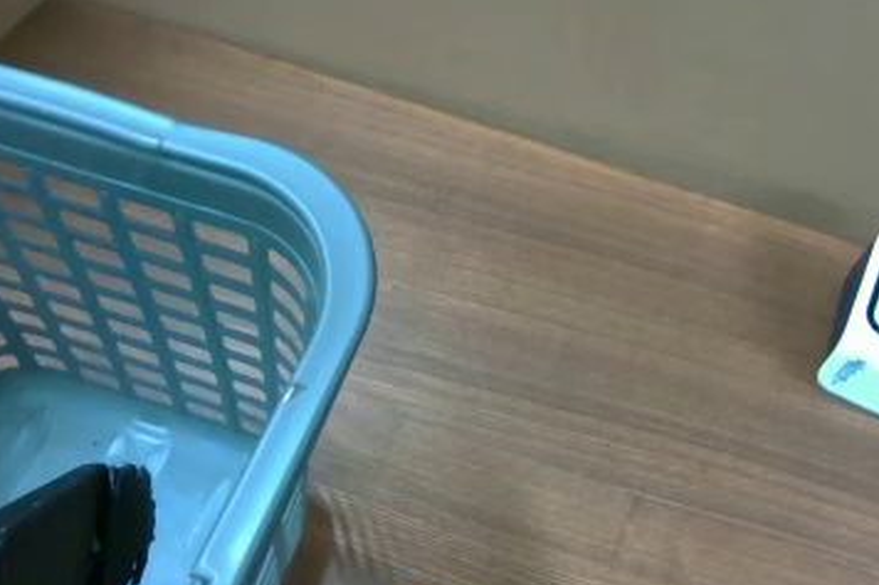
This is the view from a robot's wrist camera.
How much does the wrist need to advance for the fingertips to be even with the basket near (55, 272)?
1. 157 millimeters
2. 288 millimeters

2

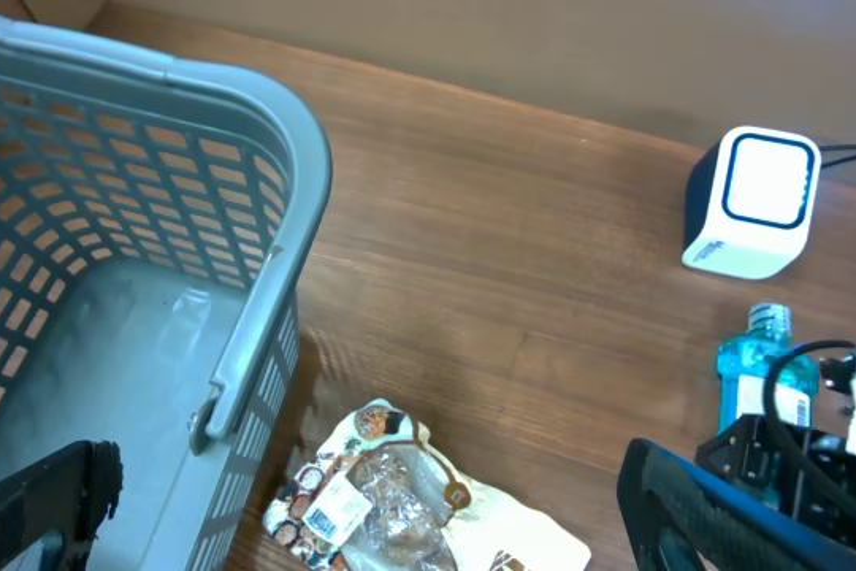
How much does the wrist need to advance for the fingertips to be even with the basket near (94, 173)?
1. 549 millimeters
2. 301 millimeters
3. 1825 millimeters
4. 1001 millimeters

2

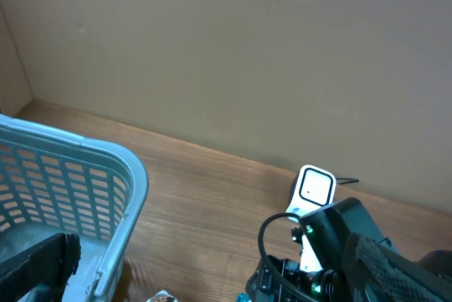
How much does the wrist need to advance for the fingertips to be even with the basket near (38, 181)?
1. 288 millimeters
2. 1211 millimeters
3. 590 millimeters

1

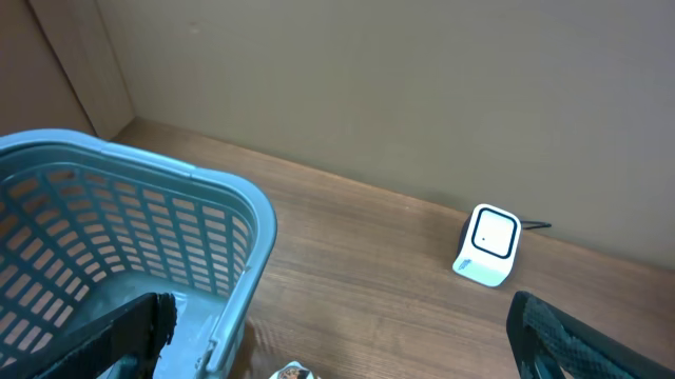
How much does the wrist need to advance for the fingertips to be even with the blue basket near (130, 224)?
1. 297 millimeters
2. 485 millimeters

1

